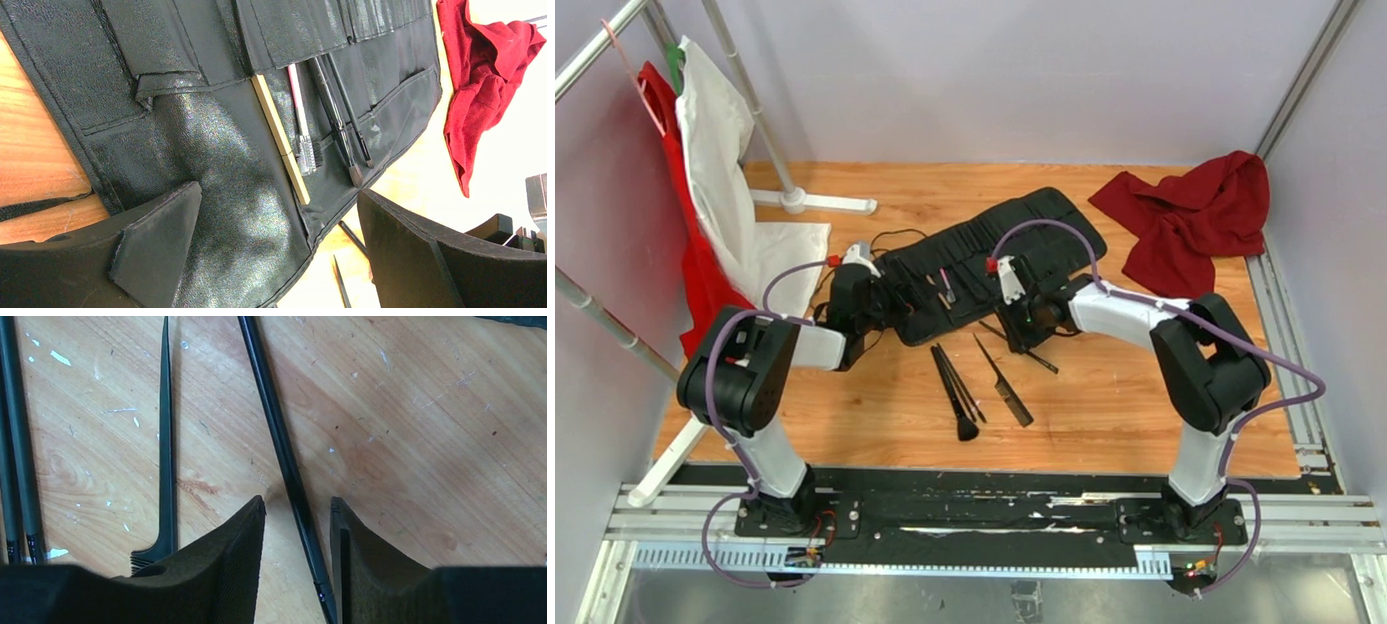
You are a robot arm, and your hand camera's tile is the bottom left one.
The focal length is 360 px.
Measure the gap from the fingertips to the black brush at (272, 420).
=> 37 millimetres.
